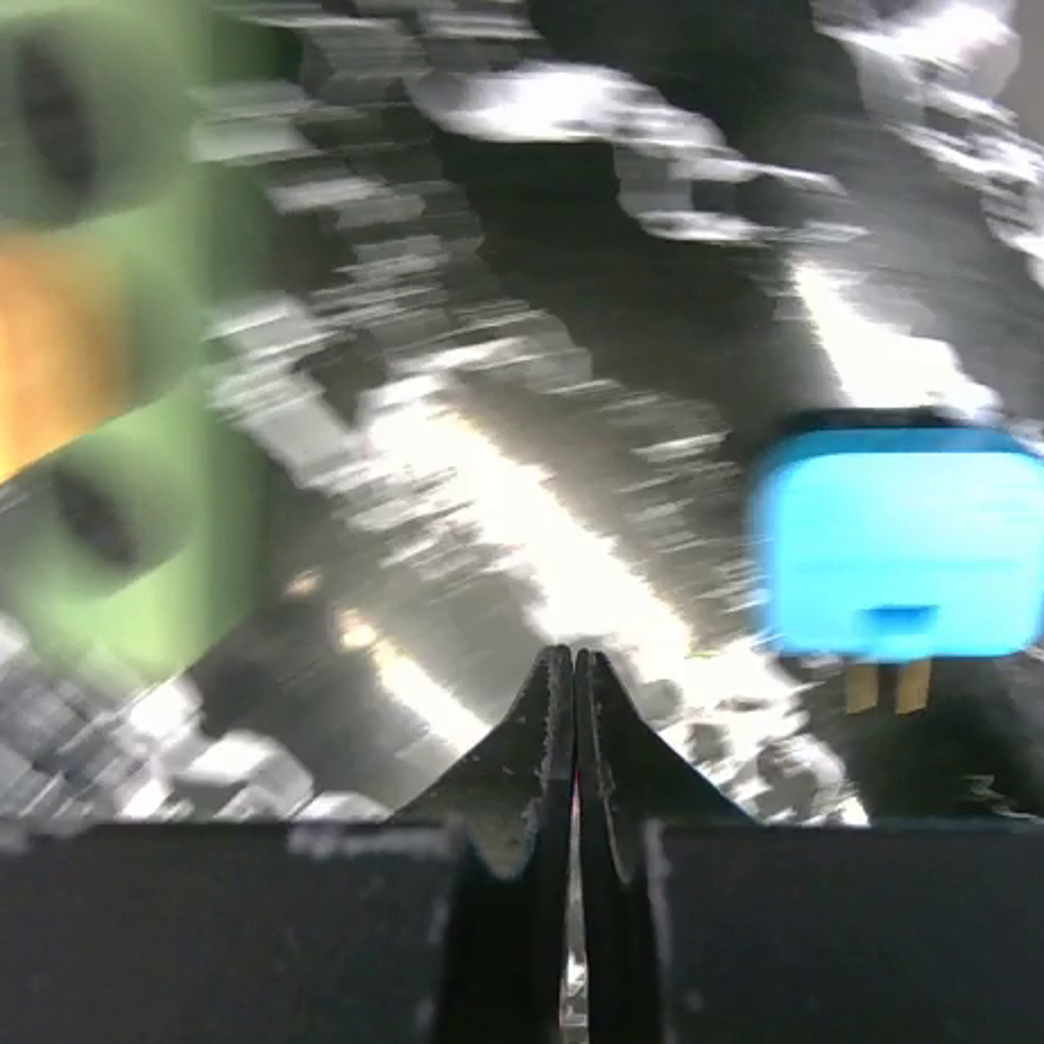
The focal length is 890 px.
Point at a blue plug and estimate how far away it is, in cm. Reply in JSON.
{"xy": [909, 542], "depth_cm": 20.8}
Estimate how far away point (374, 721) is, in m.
0.28
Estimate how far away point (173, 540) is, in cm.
22.4
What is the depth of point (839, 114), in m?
0.18
